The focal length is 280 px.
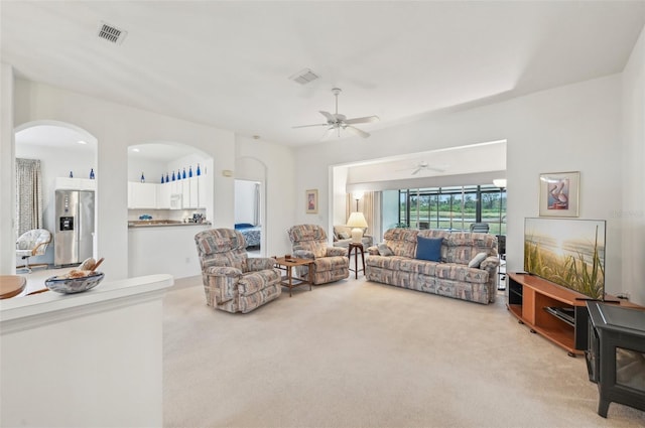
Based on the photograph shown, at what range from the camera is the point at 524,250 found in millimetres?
3662

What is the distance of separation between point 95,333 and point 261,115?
13.4ft

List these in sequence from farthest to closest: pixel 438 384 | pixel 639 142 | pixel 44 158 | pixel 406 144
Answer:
pixel 44 158 > pixel 406 144 > pixel 639 142 > pixel 438 384

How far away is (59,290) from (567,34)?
3984 mm

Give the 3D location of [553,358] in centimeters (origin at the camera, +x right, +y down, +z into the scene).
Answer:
(201, 125, 247)

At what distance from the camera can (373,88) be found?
362cm

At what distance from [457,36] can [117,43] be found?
10.3 feet

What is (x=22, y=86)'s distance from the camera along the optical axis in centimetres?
344

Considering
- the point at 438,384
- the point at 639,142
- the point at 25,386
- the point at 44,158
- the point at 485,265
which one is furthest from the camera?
the point at 44,158

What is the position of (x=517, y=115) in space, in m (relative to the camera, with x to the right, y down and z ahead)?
(2.72, -1.38, 3.96)

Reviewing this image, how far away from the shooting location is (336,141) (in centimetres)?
626

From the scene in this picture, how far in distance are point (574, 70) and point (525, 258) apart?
2.22 m

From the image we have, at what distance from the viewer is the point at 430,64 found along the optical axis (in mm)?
3043

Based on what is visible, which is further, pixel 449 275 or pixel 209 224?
pixel 209 224

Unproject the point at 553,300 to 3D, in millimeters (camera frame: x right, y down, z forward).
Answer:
(2484, 931, 3051)

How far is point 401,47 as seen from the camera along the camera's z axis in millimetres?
2725

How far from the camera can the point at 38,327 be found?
3.36ft

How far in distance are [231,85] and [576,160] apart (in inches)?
173

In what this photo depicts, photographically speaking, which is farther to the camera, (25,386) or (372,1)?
(372,1)

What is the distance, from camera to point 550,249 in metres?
3.10

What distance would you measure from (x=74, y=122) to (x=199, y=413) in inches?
162

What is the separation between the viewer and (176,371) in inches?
88.1

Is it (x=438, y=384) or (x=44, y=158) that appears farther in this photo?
(x=44, y=158)
